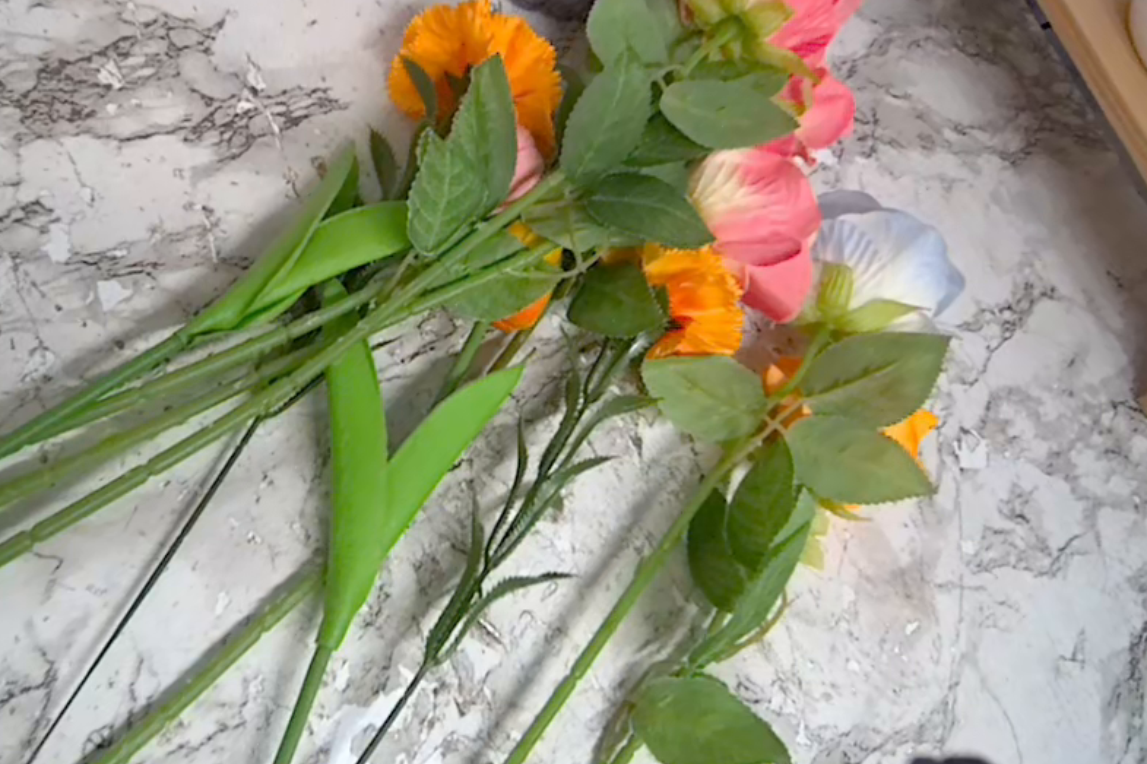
If the pink bloom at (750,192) gets towed away from the middle of the image, which side goes last, right or left?
left
Pushed sideways the short way to the frame's border, which border does the pink bloom hit, left or right?
right
